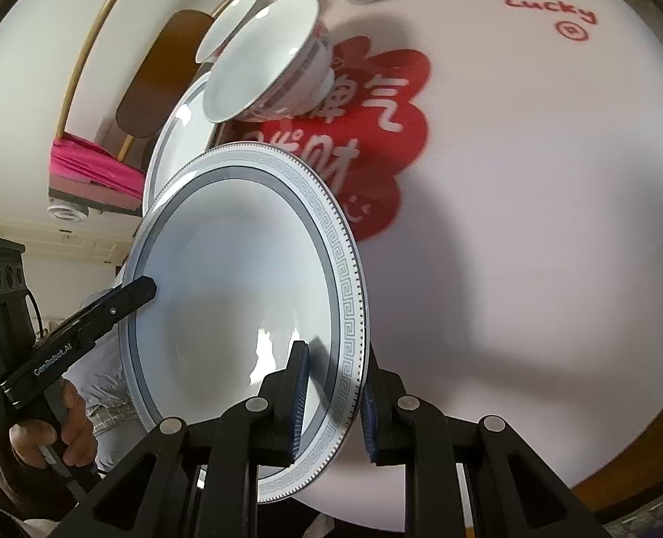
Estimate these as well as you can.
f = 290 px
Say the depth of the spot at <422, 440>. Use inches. Somewhere near 2.4 in.
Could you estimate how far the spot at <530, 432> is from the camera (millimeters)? It's about 82 mm away.
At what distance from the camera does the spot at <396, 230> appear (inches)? 5.3 in or so.
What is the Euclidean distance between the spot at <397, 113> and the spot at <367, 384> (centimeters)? About 13.8 cm apart.
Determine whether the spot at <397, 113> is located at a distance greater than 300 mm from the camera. no
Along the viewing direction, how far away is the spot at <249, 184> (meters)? The depth is 0.134 m.
